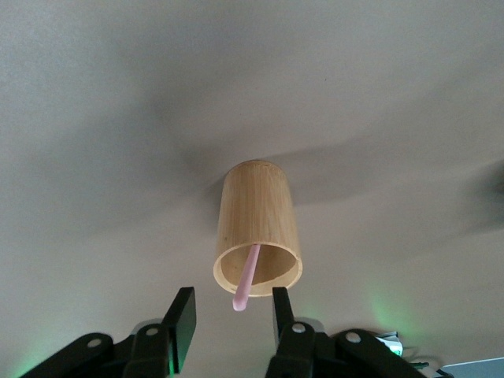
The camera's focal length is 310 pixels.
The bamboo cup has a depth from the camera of 10.5 inches.
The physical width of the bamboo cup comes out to 3.1 inches.
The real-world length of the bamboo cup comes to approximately 5.8 inches.
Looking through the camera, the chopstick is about 8.4 inches away.
